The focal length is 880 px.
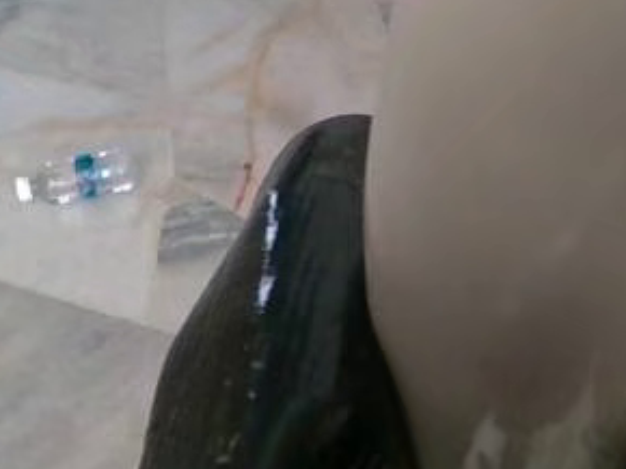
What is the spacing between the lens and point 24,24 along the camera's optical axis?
1245 mm

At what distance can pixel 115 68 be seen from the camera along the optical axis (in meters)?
1.181

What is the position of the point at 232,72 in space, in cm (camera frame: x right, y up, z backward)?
(-10.6, 21.9, -116.6)

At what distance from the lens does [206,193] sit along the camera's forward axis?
1.033 metres

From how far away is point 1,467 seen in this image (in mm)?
847

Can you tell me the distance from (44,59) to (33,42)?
0.143 feet

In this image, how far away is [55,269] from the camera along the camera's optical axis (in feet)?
3.200

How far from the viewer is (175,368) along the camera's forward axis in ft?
0.208

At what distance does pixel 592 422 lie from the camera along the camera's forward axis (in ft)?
0.201

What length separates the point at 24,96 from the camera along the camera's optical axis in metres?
1.151

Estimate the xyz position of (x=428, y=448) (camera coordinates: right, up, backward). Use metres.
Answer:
(0.009, -0.016, -0.065)

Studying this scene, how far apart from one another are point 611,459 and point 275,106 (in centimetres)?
107.4

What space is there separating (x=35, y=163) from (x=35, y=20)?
0.286 meters

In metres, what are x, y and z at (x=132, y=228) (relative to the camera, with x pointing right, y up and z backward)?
(-0.201, 0.010, -1.006)

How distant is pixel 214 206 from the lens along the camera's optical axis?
102.0cm
